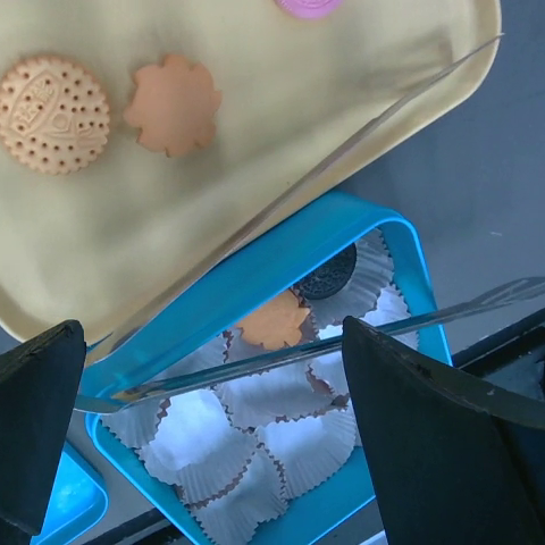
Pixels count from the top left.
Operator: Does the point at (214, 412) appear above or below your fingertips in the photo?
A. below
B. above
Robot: A
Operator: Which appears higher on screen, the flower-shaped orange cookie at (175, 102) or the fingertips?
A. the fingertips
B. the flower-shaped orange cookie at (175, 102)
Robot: B
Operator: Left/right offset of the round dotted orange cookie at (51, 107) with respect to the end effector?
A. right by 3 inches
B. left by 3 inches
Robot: B
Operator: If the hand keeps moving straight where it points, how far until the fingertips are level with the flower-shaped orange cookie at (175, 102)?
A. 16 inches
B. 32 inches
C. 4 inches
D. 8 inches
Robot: C
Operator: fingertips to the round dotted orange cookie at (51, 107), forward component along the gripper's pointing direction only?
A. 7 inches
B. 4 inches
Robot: B
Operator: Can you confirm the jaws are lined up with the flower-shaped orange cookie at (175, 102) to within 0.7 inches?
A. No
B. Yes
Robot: A
